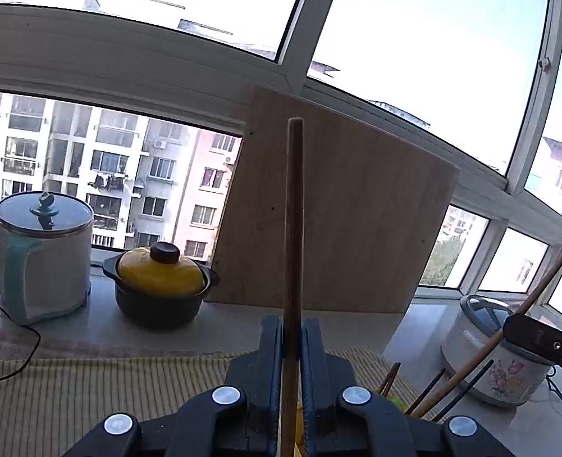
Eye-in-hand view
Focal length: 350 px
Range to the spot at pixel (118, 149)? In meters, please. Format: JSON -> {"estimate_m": 0.604}
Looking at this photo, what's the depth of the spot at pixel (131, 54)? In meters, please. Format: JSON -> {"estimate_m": 0.490}
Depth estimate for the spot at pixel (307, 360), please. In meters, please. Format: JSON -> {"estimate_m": 0.093}
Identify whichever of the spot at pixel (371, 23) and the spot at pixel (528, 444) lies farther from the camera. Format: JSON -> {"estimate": "spot at pixel (371, 23)"}
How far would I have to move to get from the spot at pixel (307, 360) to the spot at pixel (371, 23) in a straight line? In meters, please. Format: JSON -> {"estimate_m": 0.806}
